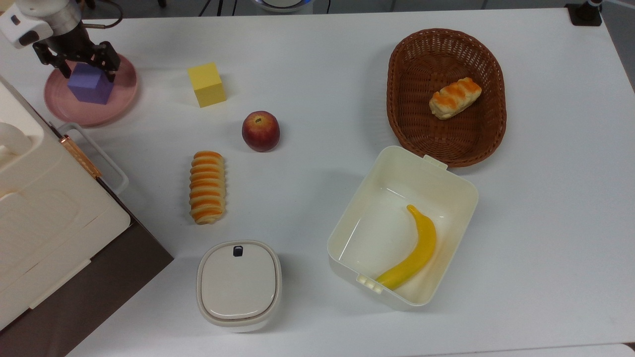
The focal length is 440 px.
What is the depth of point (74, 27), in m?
0.795
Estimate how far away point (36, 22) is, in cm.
73.2
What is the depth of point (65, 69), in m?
0.917
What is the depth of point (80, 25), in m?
0.807
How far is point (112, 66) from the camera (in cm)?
88.7
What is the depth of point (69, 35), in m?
0.788
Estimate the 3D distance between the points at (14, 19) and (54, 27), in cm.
6.0
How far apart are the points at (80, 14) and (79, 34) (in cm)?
3.7
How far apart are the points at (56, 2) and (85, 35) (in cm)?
10.4
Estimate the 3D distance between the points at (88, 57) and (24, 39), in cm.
13.1
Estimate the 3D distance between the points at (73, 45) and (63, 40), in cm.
2.0
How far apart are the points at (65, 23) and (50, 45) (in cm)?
7.4
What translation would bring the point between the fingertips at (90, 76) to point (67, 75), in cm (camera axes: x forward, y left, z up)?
-1.3, 4.2, -0.1
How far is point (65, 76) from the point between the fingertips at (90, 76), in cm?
4.7
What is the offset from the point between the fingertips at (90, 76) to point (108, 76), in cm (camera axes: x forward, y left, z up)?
-2.2, -4.8, -0.5
